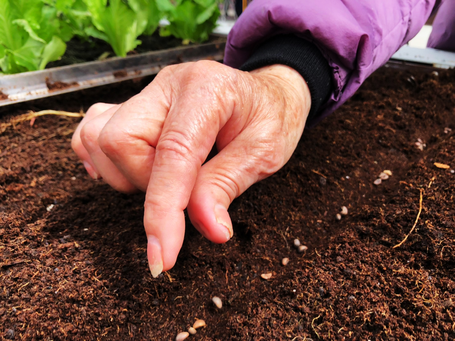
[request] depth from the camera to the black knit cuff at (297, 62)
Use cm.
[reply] 29.5cm
